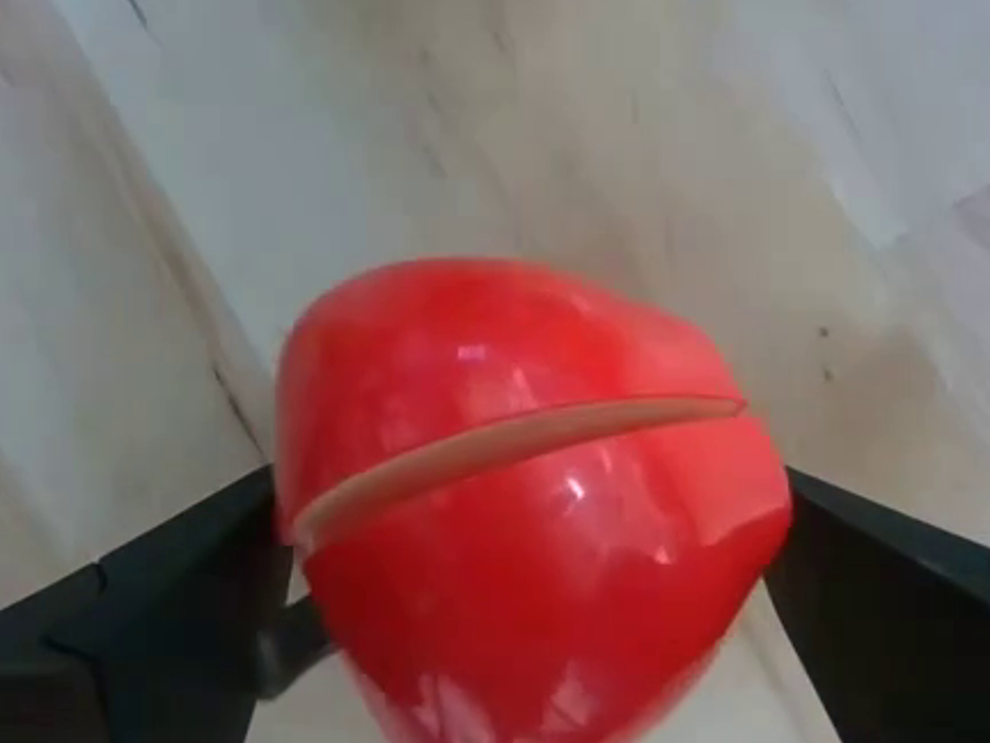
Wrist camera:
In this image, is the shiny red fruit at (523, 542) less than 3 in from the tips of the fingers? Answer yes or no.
Yes.

